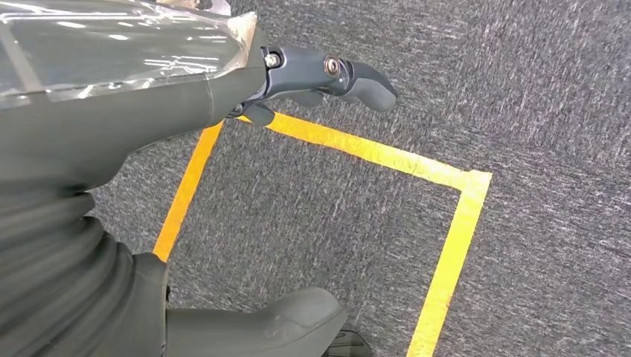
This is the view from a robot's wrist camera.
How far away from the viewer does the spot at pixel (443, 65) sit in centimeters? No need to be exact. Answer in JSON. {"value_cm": 37}
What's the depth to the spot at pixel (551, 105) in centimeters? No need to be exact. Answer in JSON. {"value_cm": 34}
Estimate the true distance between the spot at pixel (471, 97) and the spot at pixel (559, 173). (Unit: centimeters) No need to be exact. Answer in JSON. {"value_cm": 12}
